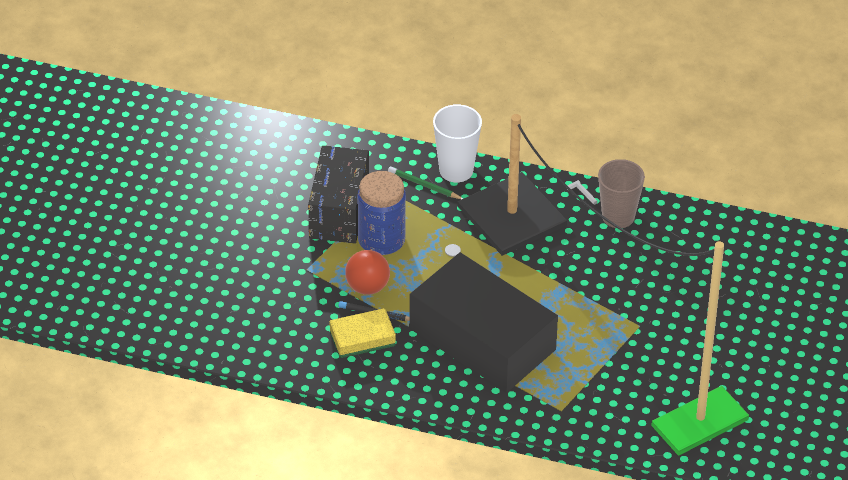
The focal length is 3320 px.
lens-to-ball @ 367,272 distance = 4.91 m
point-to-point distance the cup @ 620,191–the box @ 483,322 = 0.33 m
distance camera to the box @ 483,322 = 4.82 m
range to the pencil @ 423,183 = 5.11 m
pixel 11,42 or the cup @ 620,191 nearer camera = the cup @ 620,191
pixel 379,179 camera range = 4.96 m
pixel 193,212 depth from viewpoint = 5.08 m
